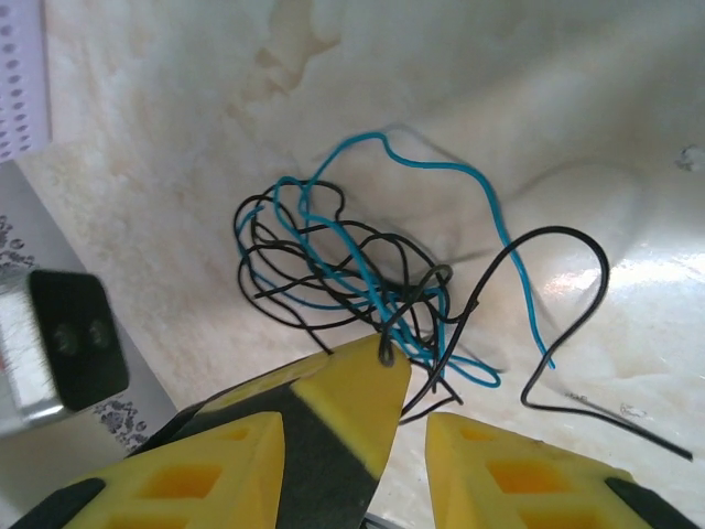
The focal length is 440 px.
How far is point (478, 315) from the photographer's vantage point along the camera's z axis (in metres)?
0.16

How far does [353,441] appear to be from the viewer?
0.11m

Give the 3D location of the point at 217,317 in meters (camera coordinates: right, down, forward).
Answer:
(-0.103, 0.037, 0.328)

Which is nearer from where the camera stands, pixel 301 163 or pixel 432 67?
pixel 432 67

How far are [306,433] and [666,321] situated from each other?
0.329ft

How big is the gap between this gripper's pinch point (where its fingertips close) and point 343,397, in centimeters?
2.4

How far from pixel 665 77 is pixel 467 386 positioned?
12.7 centimetres

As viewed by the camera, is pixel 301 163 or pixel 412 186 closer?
pixel 412 186

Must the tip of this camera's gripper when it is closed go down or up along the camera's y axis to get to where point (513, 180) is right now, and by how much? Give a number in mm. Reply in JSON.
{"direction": "up", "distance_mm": 61}

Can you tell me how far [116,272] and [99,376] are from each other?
36.2 cm

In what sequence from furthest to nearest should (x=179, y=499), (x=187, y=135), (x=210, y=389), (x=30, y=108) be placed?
(x=210, y=389) > (x=30, y=108) > (x=187, y=135) > (x=179, y=499)

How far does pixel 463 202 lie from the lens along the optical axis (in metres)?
0.14

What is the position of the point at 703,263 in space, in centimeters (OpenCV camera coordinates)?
(8.4, -0.1, 10.3)

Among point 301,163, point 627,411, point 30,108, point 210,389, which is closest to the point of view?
point 627,411

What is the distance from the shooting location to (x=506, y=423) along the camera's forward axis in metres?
0.18

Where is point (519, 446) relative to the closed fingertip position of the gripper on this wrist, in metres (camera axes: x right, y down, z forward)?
(0.028, -0.005, -0.020)

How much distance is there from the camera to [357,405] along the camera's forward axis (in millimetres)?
119

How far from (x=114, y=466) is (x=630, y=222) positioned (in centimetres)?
12.4

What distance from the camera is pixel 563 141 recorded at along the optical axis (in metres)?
0.11

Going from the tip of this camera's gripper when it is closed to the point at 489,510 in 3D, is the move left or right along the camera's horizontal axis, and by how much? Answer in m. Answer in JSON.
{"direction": "right", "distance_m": 0.018}

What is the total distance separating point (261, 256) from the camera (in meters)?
0.24

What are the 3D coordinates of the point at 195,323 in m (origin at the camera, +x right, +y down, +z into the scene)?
(-0.133, 0.046, 0.367)

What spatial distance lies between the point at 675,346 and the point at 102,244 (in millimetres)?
474

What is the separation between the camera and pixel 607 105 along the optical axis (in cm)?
10.0

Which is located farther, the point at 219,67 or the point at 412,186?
the point at 219,67

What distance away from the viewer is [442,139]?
13.3 centimetres

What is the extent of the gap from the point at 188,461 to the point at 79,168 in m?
0.39
